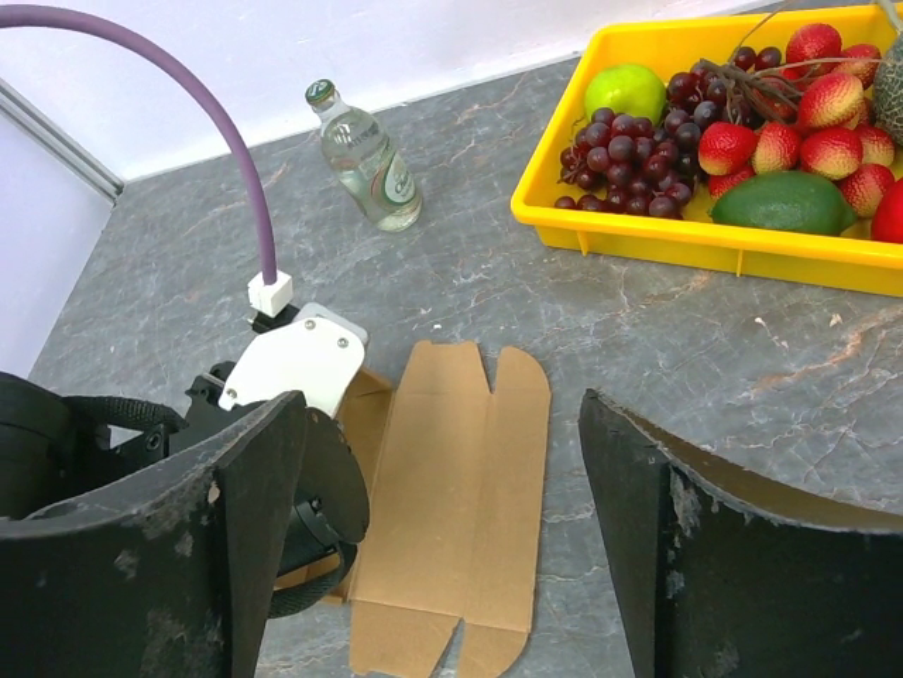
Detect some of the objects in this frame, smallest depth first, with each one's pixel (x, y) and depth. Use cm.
- yellow plastic crate: [851, 260]; 35.3 cm
- red strawberry: [831, 100]; 37.4 cm
- red strawberry: [834, 153]; 38.1 cm
- green avocado: [790, 201]; 38.1 cm
- red strawberry: [864, 191]; 39.2 cm
- red strawberry: [878, 144]; 40.4 cm
- red strawberry: [778, 149]; 40.8 cm
- red strawberry: [861, 116]; 41.1 cm
- red strawberry: [816, 41]; 41.4 cm
- red strawberry: [865, 69]; 41.4 cm
- red strawberry: [724, 149]; 41.5 cm
- red strawberry: [785, 112]; 43.3 cm
- red strawberry: [718, 185]; 44.3 cm
- brown cardboard box: [453, 466]; 44.5 cm
- red grape bunch: [621, 163]; 45.8 cm
- red grape bunch: [700, 92]; 47.9 cm
- green apple: [632, 89]; 49.1 cm
- clear glass bottle: [354, 144]; 51.2 cm

